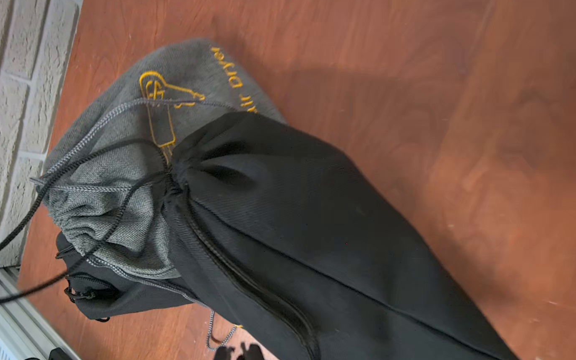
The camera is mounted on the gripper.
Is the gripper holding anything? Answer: No, it doesn't appear to be holding anything.
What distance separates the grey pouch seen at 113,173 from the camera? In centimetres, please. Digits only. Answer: 17.4
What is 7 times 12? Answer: It's 84.
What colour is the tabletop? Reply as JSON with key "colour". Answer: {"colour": "reddish-brown"}
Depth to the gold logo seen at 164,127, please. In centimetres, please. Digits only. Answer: 20.5
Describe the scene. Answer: Several dark fabric items, including drawstring bags, are piled on a wooden surface. A grey bag with yellow lettering and a picture lies partly under a black one. A pale brick-patterned wall is visible at the upper left.
